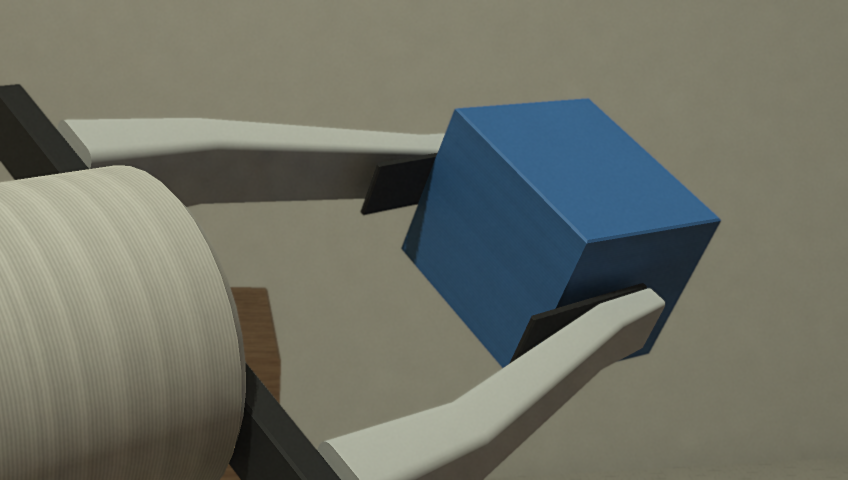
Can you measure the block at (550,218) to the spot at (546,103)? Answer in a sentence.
The 3D distance between the block at (550,218) and the spot at (546,103) comes to 0.043 meters.
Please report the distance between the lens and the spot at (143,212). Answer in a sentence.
The distance between the lens and the spot at (143,212) is 0.209 meters.
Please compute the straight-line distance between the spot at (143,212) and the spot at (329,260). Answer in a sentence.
The distance from the spot at (143,212) to the spot at (329,260) is 3.028 meters.
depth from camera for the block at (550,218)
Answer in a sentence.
The photo places the block at (550,218) at a depth of 0.270 meters.
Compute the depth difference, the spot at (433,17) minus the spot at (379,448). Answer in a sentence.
The additional distance from the camera to the spot at (433,17), beyond the spot at (379,448), is 2.992 meters.
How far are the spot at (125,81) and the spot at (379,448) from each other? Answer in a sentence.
The Euclidean distance from the spot at (125,81) to the spot at (379,448) measures 2.910 meters.
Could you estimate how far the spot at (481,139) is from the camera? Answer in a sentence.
From where the picture was taken, the spot at (481,139) is about 0.283 meters away.
